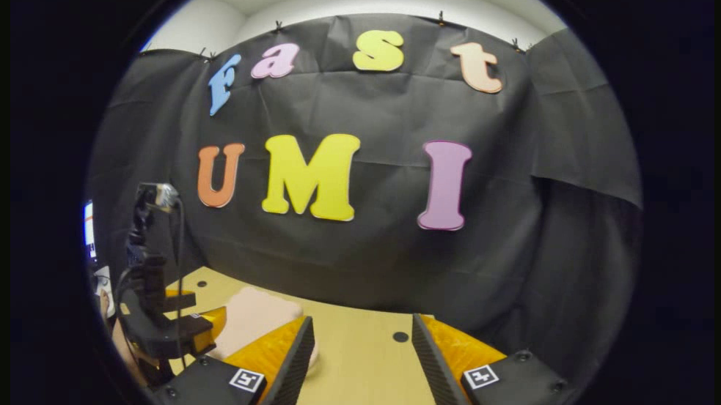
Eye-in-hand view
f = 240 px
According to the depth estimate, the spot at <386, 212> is 76.4 cm from the camera.
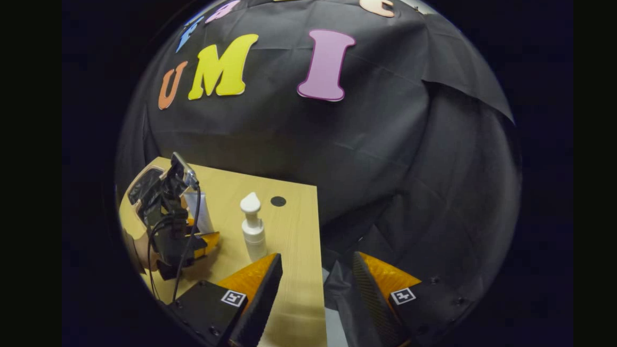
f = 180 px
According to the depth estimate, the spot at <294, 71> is 54.7 cm from the camera.
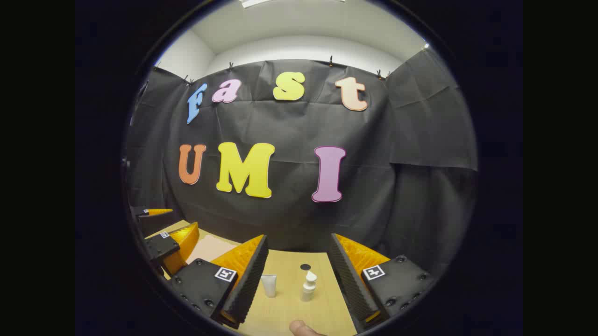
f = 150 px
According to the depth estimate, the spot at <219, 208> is 84.4 cm from the camera.
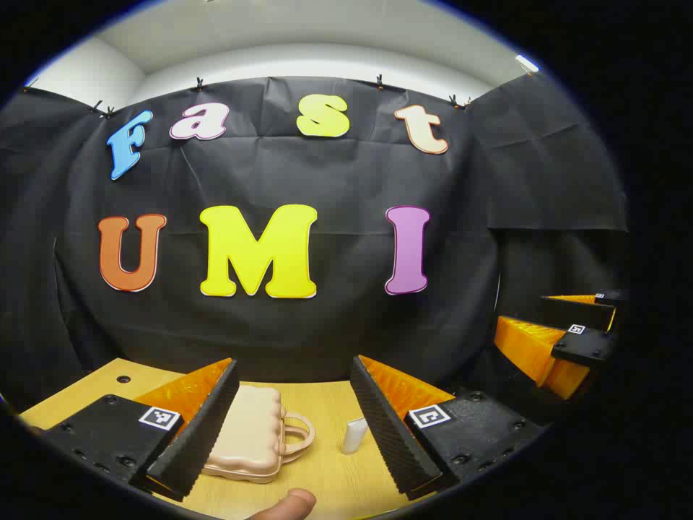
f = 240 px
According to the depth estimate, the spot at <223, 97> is 53.3 cm from the camera.
